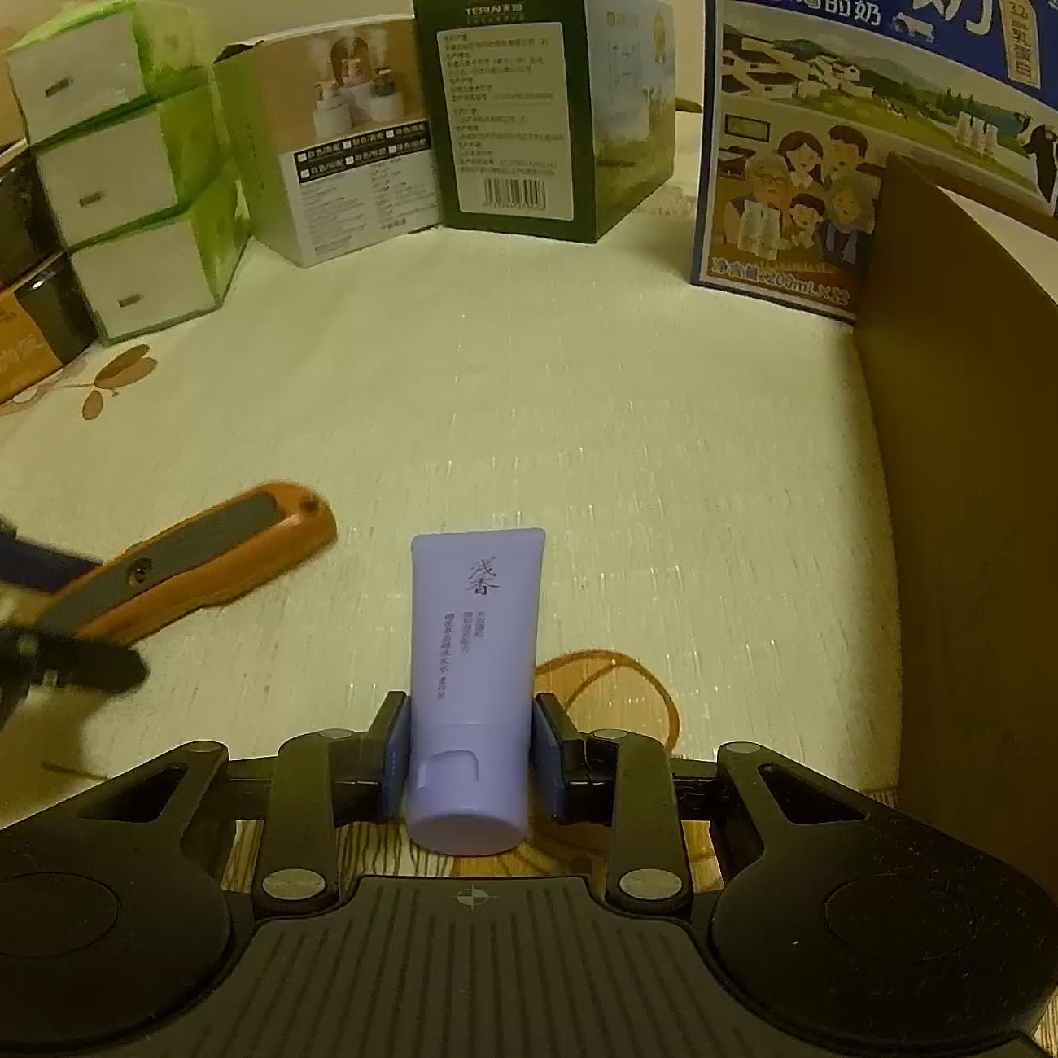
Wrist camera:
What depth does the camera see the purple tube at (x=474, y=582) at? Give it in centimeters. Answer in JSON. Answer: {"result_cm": 16.0}
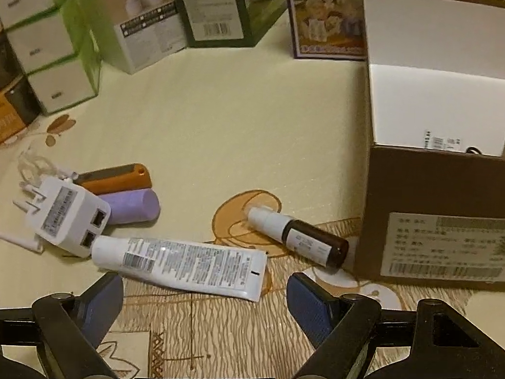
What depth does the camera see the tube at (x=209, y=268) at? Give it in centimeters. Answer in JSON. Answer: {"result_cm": 27.4}
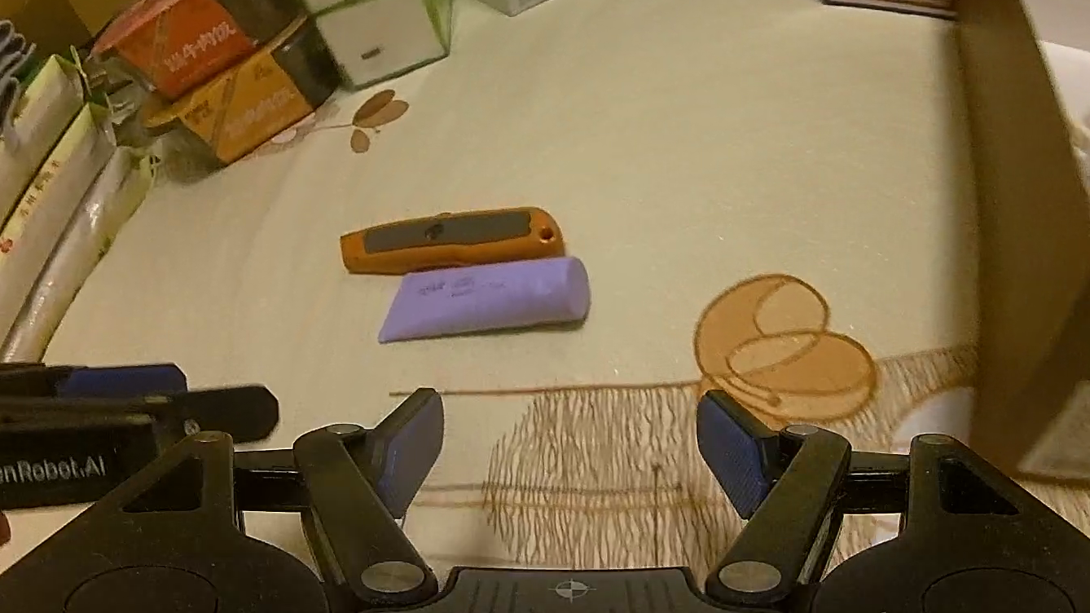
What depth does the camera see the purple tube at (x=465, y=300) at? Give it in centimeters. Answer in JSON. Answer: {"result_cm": 28.6}
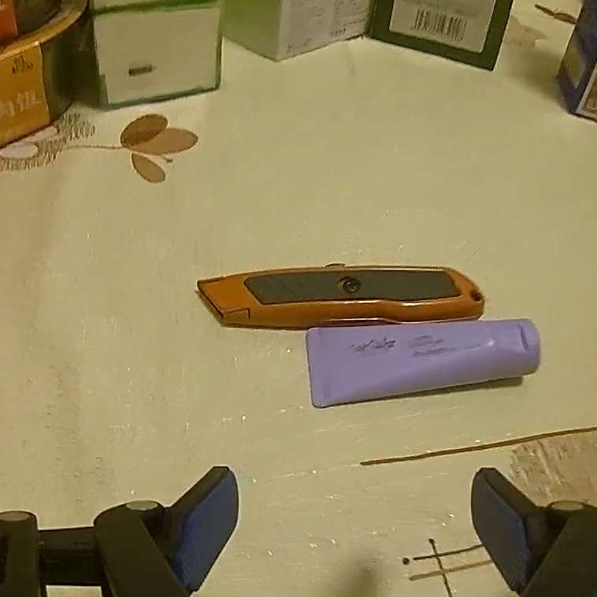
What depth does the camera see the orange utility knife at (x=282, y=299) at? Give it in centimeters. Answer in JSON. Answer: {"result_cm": 28.9}
